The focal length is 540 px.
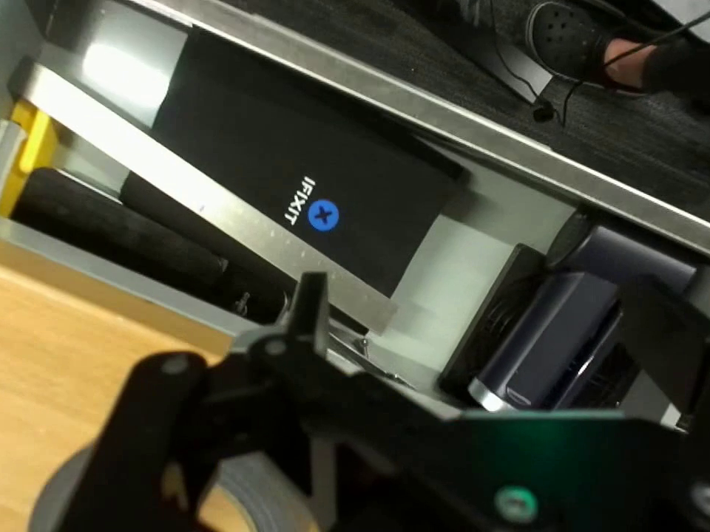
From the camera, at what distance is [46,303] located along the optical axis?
22.9cm

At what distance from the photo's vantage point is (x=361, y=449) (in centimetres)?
8.6

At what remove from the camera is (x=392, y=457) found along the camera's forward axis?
0.078m

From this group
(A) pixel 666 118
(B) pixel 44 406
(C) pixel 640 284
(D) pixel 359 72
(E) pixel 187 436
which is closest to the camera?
(E) pixel 187 436

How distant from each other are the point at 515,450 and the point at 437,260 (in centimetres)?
35.0

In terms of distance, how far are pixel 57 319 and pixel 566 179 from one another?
292 mm

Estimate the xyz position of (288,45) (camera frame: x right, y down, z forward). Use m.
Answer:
(-0.042, -0.140, 0.347)

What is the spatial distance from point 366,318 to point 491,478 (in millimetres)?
315

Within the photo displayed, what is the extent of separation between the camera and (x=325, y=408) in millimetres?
91

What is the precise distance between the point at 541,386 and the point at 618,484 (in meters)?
0.337

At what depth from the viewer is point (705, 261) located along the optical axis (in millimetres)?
359

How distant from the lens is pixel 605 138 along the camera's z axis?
1.191 metres

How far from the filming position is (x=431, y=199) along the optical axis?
0.392m

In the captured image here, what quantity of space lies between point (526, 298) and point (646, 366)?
276mm

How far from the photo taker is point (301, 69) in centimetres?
35.0

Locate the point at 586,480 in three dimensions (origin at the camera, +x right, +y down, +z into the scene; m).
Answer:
(0.035, 0.032, 0.080)

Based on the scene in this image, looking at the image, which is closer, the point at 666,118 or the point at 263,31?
the point at 263,31

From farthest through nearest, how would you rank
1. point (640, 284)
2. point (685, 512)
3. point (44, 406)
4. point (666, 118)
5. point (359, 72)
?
point (666, 118)
point (359, 72)
point (44, 406)
point (640, 284)
point (685, 512)

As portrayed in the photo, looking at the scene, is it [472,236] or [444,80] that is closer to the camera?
[472,236]

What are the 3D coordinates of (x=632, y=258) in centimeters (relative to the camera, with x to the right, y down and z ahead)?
(19.3, -0.5, 36.9)

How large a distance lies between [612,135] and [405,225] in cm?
99.3

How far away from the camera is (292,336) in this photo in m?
0.120

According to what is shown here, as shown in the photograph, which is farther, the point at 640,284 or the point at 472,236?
the point at 472,236
